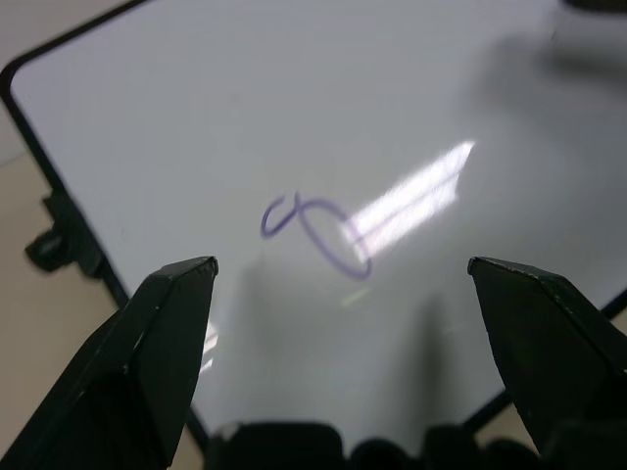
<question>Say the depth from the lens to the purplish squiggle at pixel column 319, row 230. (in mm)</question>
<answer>The purplish squiggle at pixel column 319, row 230 sits about 137mm away.</answer>
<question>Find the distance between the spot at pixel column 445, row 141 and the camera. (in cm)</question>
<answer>It's 15.2cm away.</answer>
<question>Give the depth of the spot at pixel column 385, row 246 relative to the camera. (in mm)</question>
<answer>About 134mm from the camera.</answer>
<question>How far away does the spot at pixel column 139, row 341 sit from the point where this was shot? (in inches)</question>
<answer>2.5in from the camera.</answer>
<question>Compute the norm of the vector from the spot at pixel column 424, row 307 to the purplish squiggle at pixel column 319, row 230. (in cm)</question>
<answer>roughly 4.4cm</answer>
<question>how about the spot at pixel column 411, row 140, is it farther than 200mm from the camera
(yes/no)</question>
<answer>No</answer>
